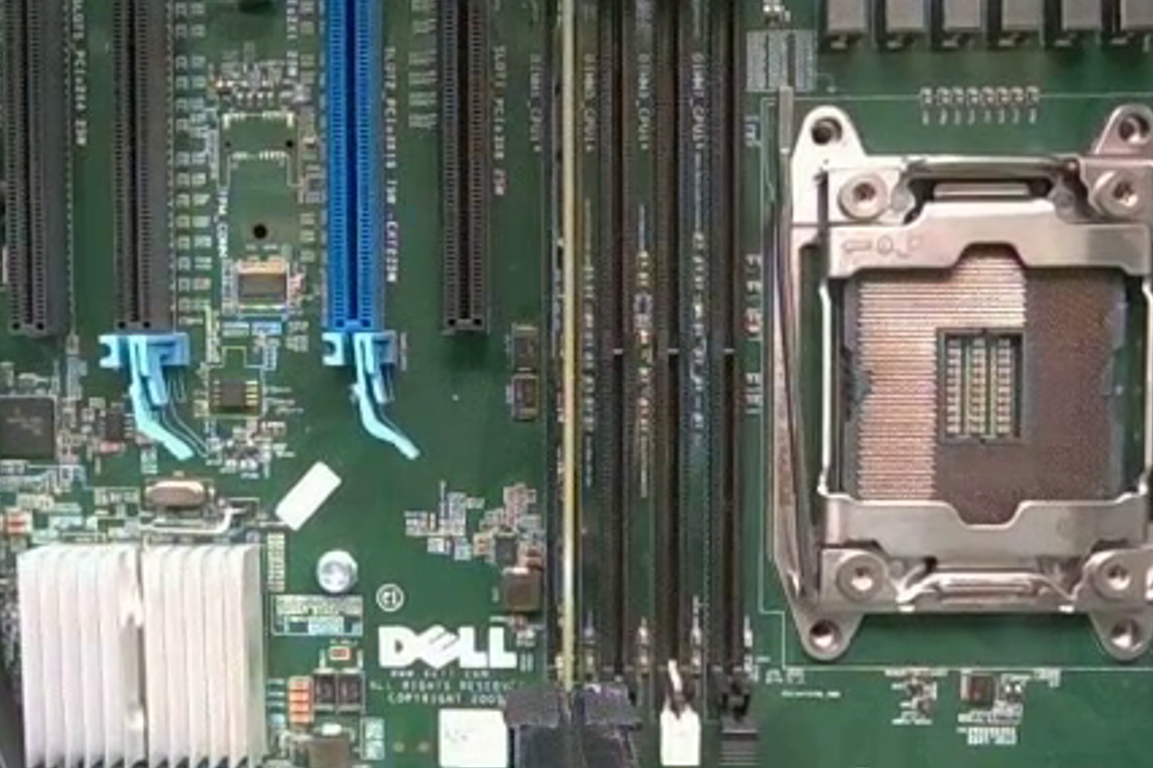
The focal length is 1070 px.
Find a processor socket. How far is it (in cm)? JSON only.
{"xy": [981, 312], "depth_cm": 19.8}
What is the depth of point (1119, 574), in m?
0.197
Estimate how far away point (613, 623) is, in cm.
20.2
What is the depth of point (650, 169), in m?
0.201
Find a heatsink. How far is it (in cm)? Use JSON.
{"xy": [139, 634], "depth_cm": 20.3}
